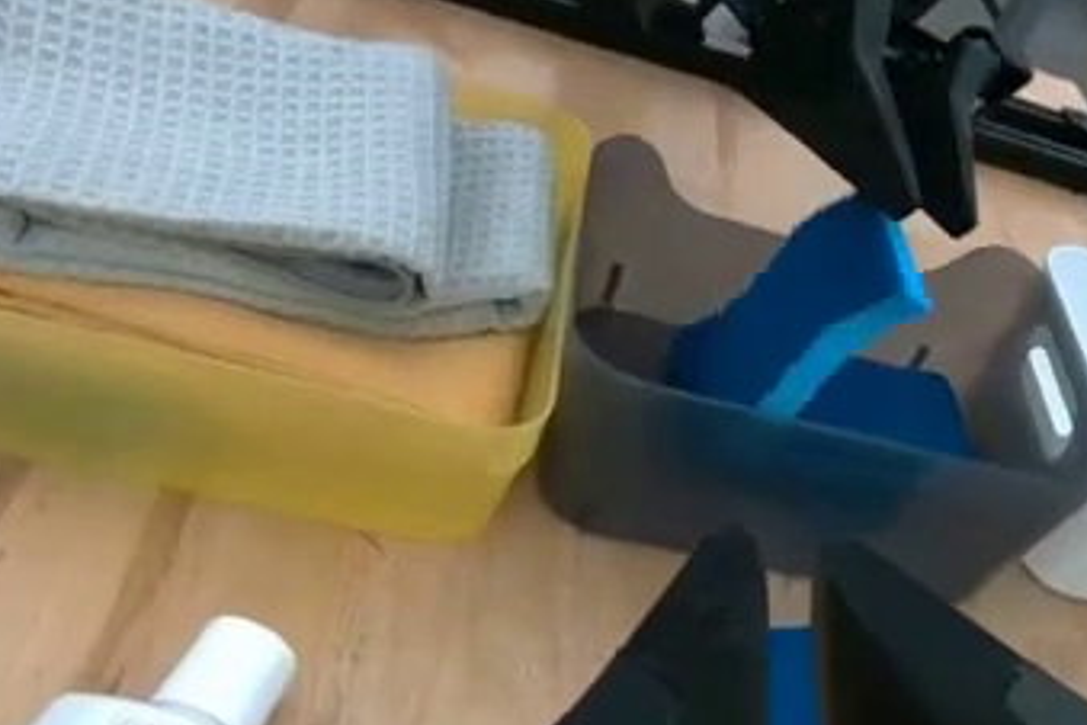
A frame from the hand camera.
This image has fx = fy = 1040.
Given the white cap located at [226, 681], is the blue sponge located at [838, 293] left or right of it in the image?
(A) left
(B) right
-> B
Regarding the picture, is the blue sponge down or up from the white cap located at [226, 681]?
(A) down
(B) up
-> B
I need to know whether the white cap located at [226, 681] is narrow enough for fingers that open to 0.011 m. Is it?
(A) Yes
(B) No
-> B
